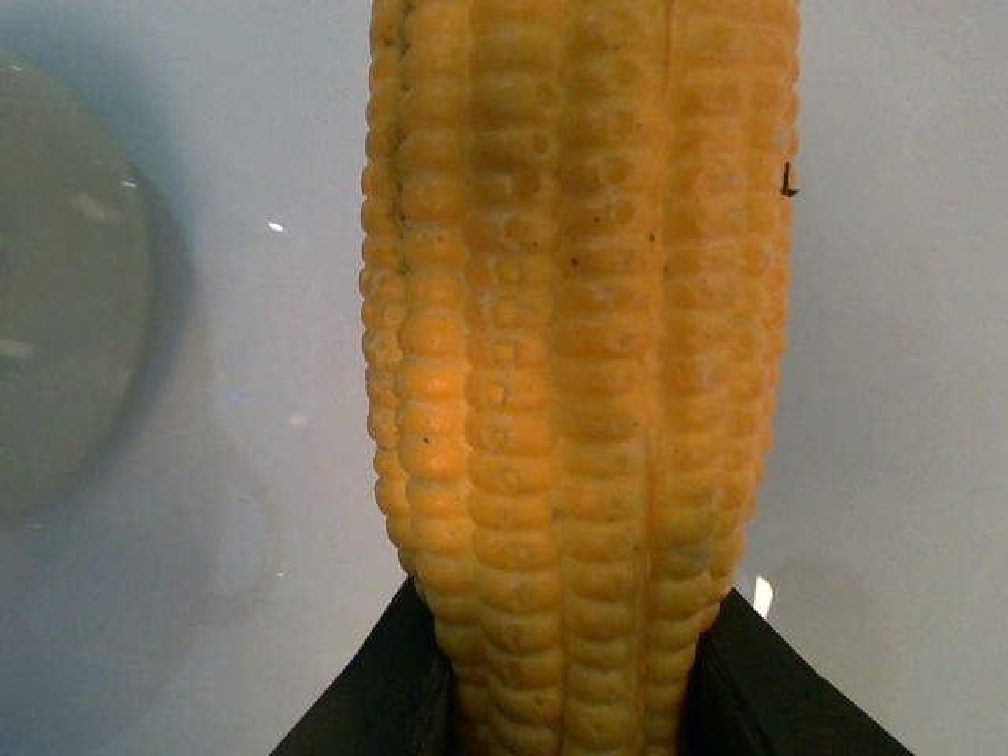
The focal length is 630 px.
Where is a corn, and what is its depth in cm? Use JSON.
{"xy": [575, 213], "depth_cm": 6.1}
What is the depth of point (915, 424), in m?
0.226
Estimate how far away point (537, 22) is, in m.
0.060
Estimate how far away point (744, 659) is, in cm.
6.6
